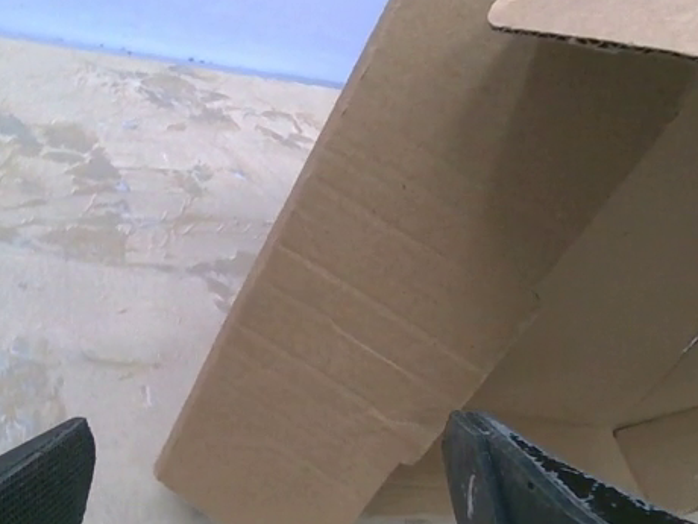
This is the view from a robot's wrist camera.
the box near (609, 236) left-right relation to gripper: right
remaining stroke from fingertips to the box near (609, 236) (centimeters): 13
